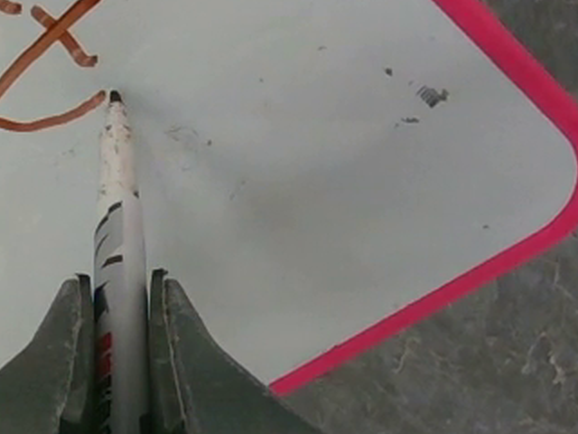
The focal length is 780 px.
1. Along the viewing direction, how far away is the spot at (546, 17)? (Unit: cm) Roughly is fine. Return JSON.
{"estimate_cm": 45}
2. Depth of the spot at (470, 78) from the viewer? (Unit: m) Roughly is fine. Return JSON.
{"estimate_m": 0.18}
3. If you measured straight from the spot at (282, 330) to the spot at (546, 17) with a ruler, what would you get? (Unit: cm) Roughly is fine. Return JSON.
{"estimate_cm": 30}
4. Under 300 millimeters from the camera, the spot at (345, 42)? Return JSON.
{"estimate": true}
